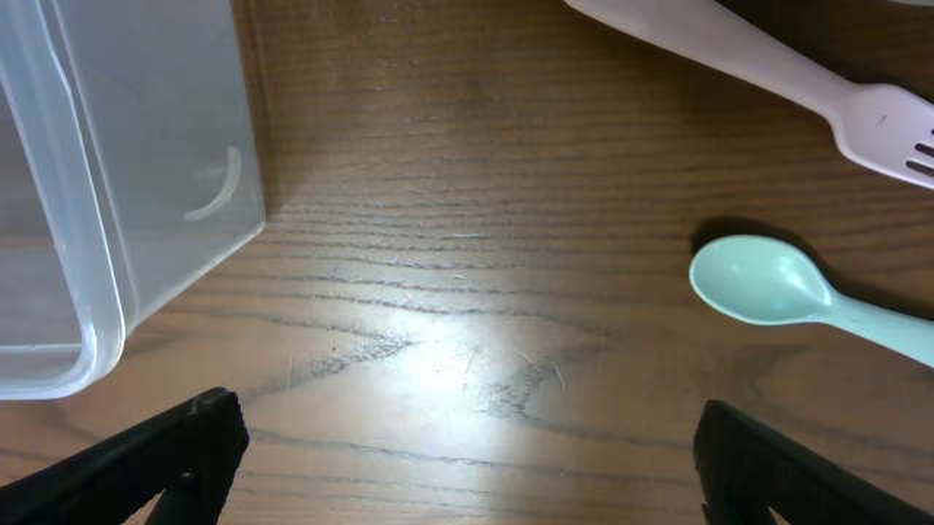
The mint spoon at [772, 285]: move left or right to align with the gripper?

left

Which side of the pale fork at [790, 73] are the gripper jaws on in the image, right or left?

left

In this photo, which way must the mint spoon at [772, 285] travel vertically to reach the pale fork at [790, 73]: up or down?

up

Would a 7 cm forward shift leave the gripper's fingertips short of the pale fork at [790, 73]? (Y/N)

Y

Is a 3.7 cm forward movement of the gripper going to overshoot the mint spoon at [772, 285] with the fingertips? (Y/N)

N

